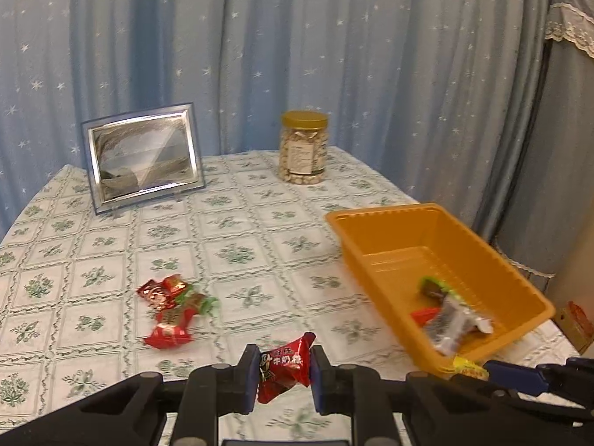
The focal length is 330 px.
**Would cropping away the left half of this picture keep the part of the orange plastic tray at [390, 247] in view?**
yes

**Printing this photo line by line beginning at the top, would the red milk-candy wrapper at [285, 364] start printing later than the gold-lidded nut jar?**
yes

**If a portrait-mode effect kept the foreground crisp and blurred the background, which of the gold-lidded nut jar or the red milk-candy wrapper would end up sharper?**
the red milk-candy wrapper

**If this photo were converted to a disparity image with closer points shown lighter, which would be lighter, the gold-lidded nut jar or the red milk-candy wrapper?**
the red milk-candy wrapper

